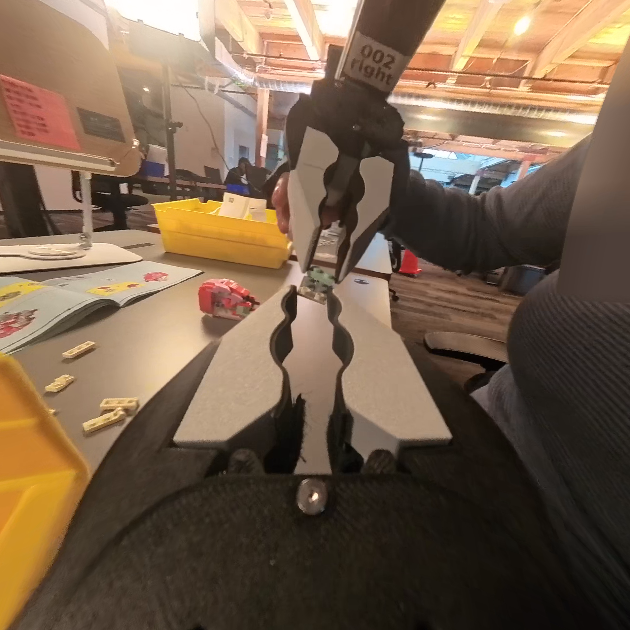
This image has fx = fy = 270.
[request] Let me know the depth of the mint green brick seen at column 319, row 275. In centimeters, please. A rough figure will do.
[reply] 15cm
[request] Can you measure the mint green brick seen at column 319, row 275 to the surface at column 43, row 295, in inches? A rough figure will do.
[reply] 13in
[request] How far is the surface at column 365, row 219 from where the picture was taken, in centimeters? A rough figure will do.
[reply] 17cm
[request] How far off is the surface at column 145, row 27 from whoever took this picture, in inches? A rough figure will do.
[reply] 29in
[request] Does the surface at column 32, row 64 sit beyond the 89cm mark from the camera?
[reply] No
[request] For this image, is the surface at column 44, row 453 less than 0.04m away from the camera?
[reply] No
